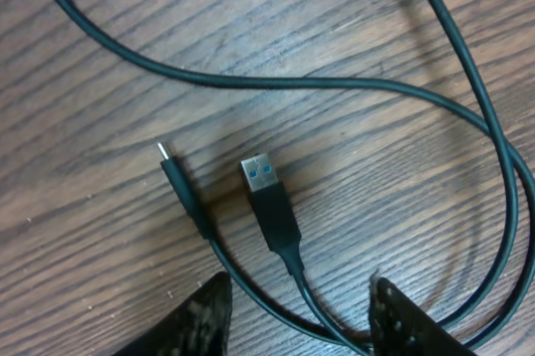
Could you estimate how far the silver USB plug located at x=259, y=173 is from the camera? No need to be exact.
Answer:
Measured from the camera, the silver USB plug located at x=259, y=173 is 0.13 m away.
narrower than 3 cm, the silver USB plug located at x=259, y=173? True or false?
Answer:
true
